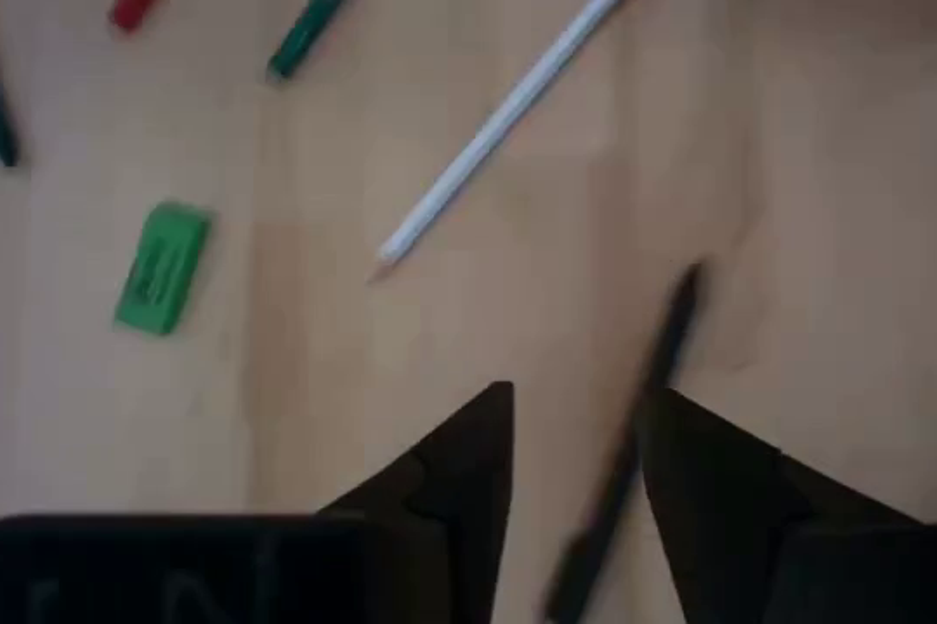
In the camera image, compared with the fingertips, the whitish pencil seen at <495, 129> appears higher.
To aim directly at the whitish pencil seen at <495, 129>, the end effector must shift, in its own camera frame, up.
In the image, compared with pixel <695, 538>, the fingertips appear higher.
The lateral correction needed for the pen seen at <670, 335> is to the right.
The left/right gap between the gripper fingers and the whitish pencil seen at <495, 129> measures 2.5 cm to the left.
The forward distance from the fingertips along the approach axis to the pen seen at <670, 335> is 8.0 cm.
